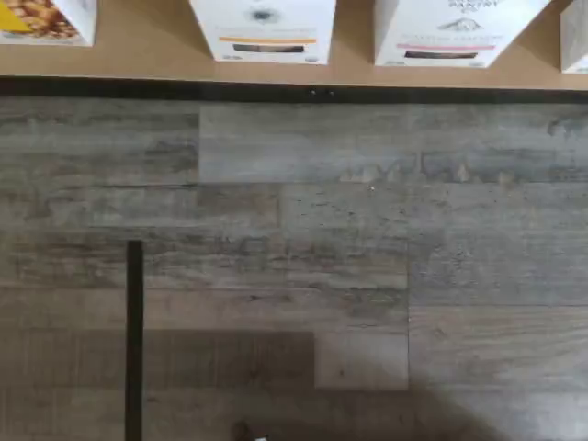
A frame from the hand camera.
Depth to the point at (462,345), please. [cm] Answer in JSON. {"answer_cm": 63.7}
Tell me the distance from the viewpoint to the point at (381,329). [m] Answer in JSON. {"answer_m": 0.639}
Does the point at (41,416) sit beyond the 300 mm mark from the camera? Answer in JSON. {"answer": true}
